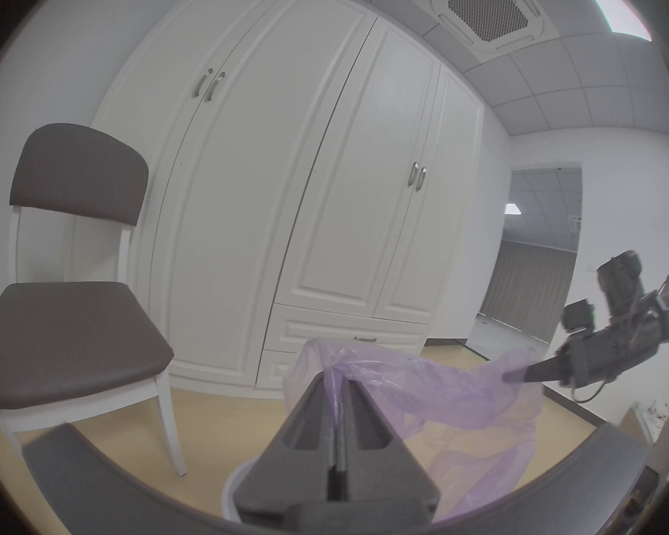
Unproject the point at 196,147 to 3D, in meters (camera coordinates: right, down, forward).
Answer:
(-0.395, -0.346, 0.440)

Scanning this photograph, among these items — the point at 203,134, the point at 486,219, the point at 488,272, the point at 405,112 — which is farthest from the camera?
the point at 488,272

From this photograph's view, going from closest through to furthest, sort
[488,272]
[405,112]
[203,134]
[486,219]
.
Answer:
1. [203,134]
2. [405,112]
3. [486,219]
4. [488,272]

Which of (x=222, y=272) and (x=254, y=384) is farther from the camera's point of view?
(x=254, y=384)

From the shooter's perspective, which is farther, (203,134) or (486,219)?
(486,219)

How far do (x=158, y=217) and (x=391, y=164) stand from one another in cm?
79.0

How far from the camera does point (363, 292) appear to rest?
0.740m

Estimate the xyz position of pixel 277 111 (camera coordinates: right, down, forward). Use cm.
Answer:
(-17.6, -47.6, 49.7)

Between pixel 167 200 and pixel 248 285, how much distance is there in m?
0.353

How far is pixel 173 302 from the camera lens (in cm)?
50.3

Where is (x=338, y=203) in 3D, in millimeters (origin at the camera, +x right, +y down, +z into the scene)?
(13, -210, 633)

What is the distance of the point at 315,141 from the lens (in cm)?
55.9

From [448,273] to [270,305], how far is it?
0.832 m

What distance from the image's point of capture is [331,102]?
1.783 ft

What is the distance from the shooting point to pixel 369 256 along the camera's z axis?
71.6 cm

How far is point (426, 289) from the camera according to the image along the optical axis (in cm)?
86.7

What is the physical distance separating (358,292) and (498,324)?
647.3 cm

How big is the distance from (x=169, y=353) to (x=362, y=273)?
0.615 meters

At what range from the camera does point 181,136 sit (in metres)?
0.415

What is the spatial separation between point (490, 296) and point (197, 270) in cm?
716.4

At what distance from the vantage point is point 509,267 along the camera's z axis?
193.65 inches

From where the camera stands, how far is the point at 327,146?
1.890 ft

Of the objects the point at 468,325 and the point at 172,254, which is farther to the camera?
the point at 468,325
